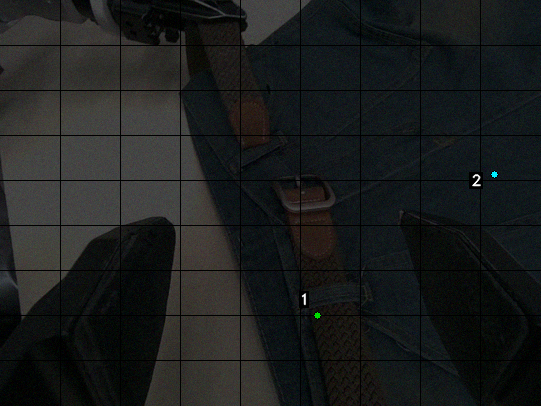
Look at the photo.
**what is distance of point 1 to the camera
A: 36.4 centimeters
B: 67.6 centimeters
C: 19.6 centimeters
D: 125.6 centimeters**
C

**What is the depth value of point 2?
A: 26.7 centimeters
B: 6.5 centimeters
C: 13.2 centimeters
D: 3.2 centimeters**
A

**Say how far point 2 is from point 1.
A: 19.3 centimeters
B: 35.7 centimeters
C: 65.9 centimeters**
A

